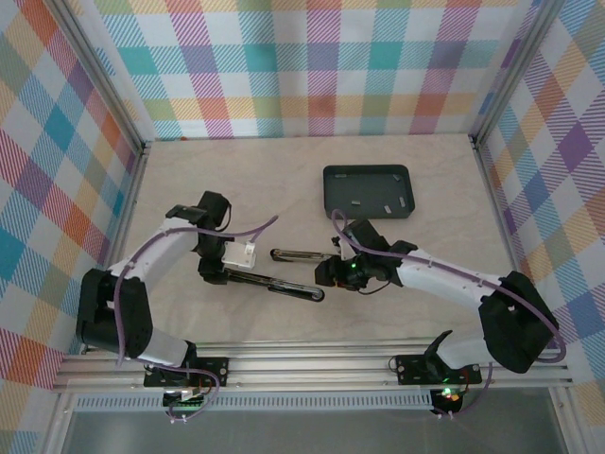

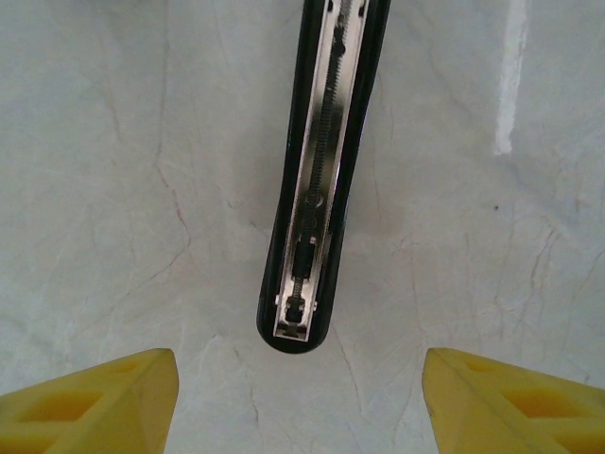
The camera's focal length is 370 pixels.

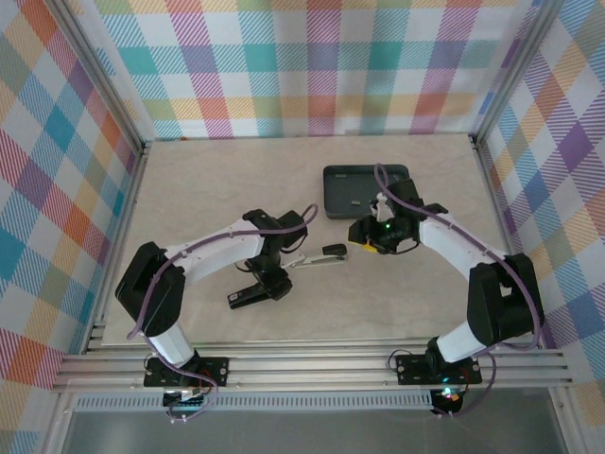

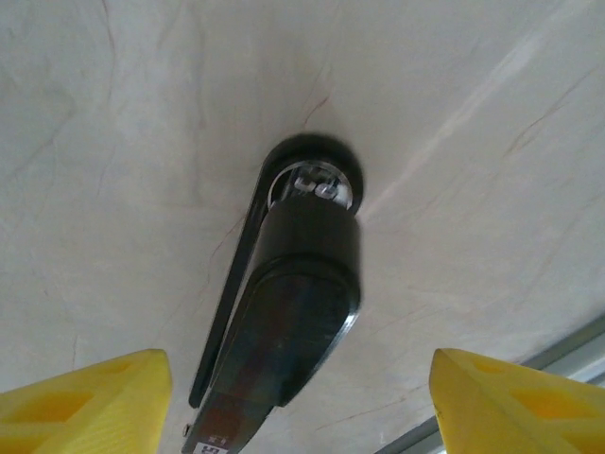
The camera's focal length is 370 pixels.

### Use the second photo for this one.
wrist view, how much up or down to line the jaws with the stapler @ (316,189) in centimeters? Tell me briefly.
Approximately 3.1 centimeters up.

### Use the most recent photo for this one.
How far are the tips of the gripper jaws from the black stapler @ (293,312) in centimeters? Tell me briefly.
My estimate: 1.8 centimeters.

